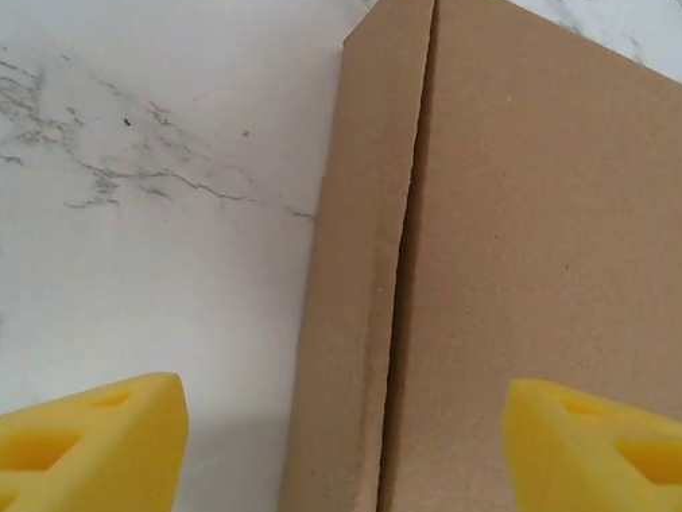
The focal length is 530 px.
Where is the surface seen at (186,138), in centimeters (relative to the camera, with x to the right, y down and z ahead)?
(-4.8, -3.6, 16.2)

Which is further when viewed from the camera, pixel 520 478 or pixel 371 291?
pixel 371 291

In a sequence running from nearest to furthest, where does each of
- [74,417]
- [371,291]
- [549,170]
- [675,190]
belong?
[74,417] → [371,291] → [549,170] → [675,190]

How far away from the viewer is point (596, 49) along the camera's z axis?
6.41 inches

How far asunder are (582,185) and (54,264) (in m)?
0.154

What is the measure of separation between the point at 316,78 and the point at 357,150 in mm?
44

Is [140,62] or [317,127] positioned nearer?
[140,62]

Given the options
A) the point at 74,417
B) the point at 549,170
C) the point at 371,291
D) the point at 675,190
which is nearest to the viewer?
the point at 74,417

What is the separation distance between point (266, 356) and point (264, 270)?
2.7cm

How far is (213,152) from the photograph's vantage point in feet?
0.540

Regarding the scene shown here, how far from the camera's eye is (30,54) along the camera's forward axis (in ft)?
0.476

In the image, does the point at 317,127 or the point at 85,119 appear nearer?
the point at 85,119

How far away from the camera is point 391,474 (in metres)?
0.126

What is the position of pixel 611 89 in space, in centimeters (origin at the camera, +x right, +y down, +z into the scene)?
(8.6, -5.3, 16.4)

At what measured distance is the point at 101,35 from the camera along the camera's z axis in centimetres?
15.3

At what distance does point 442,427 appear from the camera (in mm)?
132

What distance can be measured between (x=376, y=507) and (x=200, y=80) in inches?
5.21

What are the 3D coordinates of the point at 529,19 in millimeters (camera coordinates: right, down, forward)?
(55, -70, 152)

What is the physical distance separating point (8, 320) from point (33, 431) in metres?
0.082

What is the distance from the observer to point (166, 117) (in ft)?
0.523

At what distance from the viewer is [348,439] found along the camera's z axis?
0.130m

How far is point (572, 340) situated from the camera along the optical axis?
151mm

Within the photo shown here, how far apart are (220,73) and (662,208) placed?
150mm
